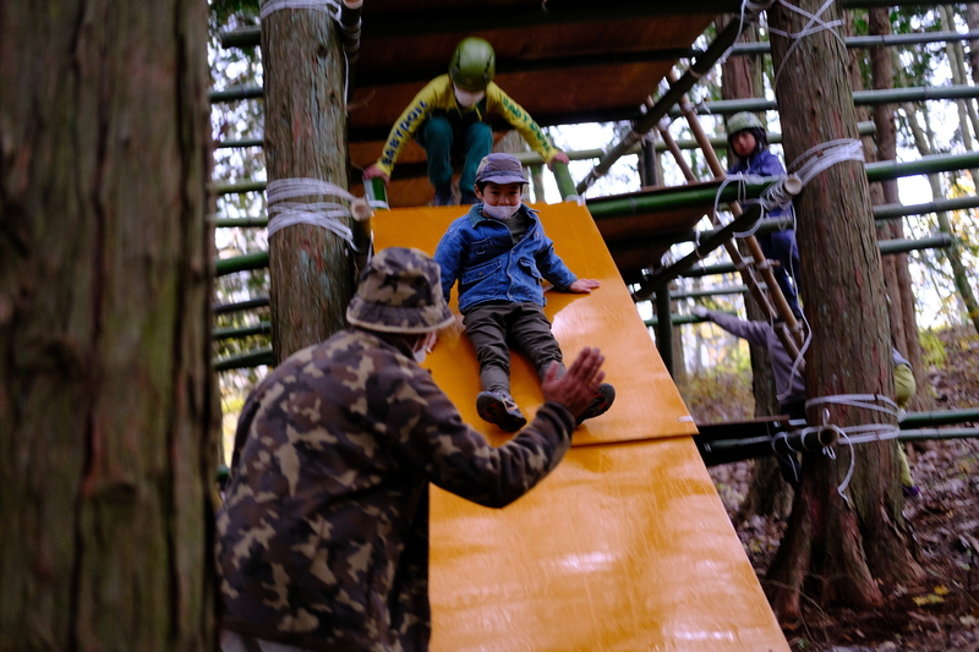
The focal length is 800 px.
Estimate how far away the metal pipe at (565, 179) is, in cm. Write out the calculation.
Edge pixels: (557, 161), (571, 200)
Real size ≈ 25.7 cm
Size in the image = √((571 - 557)² + (200 - 161)²) = 41 px
Distance = focal length · real size / size in the image = 800 · 25.7 / 41 = 501.5 cm
